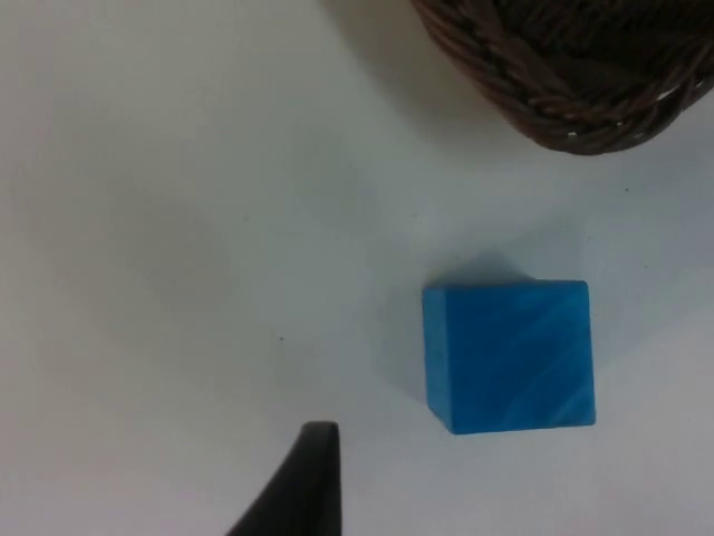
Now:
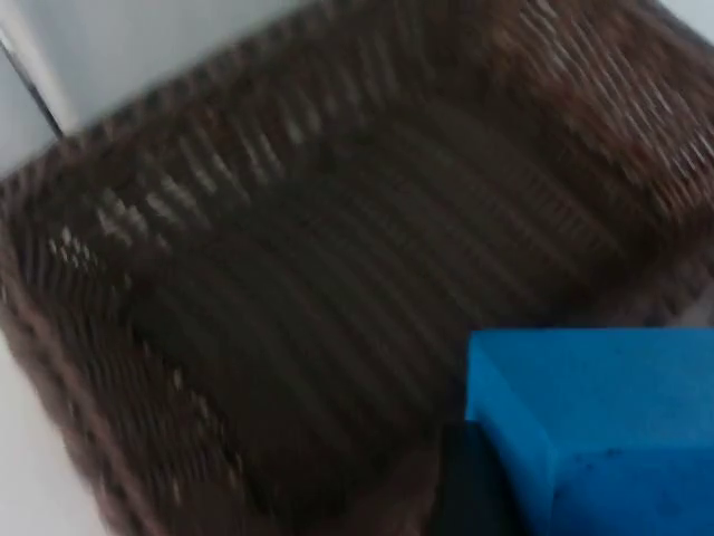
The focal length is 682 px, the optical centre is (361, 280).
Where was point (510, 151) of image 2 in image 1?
out of view
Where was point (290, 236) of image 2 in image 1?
out of view
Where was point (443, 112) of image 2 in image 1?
out of view
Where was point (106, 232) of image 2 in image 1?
out of view
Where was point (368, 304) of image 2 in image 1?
out of view
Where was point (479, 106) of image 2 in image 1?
out of view
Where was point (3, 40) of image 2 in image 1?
out of view
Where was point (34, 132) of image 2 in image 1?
out of view
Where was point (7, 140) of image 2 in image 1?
out of view
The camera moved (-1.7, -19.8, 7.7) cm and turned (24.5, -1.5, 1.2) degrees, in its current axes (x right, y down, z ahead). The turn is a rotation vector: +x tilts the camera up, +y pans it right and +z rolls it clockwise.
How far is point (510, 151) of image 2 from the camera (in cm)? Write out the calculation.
Same point in image 1: out of view, so can't triangulate
Depth ≈ 32.6 cm
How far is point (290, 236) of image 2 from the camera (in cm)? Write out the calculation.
Same point in image 1: out of view, so can't triangulate
Depth ≈ 30.5 cm
